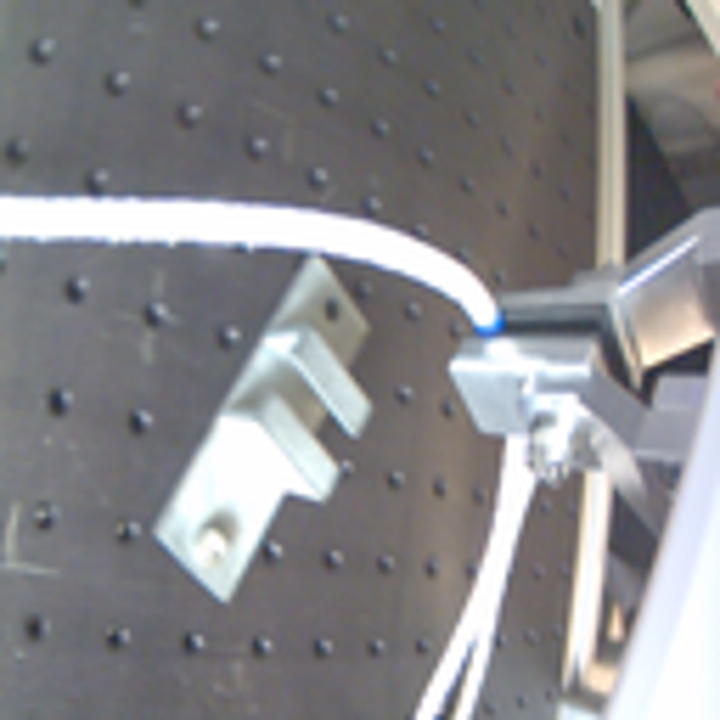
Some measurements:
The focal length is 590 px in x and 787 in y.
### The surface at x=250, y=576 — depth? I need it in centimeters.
19.3 centimeters

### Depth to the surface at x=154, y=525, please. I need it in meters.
0.174 meters

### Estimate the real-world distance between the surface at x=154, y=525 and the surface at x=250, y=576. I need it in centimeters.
3.7 centimeters

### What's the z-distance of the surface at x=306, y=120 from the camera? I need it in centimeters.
21.1 centimeters

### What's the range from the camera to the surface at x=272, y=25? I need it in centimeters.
20.3 centimeters

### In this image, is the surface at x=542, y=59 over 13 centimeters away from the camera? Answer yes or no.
Yes

